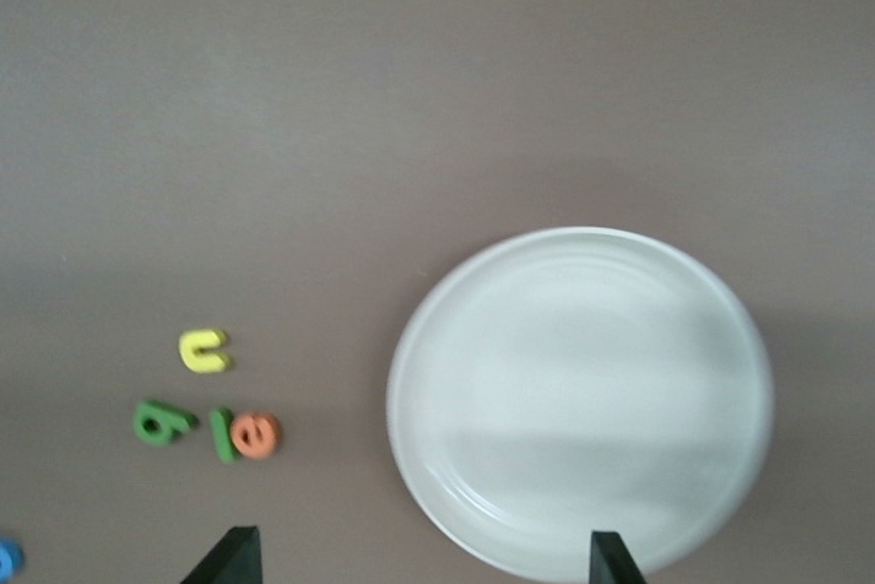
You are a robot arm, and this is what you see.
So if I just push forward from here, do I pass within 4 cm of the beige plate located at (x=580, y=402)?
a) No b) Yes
a)
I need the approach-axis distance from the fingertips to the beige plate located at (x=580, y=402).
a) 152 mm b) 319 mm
a)
